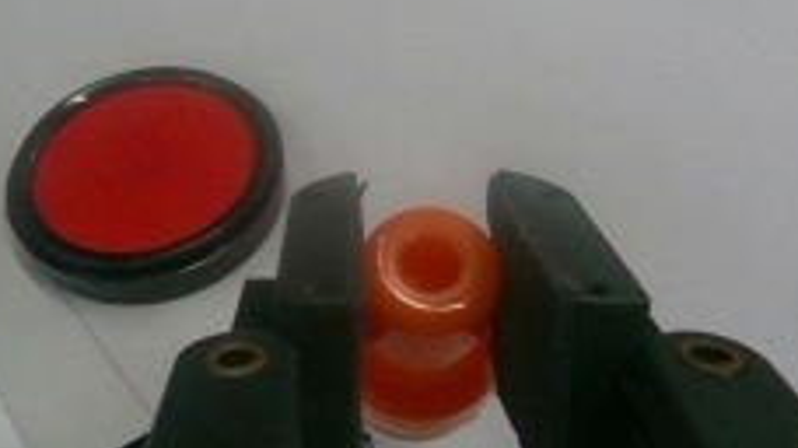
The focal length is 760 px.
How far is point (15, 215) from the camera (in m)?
0.182
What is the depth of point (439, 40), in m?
0.234
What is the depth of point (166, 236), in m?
0.177
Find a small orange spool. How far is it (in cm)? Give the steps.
Pixel: (425, 320)
Opposite edges: (425, 440), (435, 209)
Size in pixels = √((435 − 425)² + (440 − 209)²) = 231 px
Real size ≈ 3.0 cm
Distance from the camera = focal length × real size / size in pixels = 760 × 3.0 / 231 = 9.9 cm
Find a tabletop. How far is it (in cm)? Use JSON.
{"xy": [740, 22], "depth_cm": 23.4}
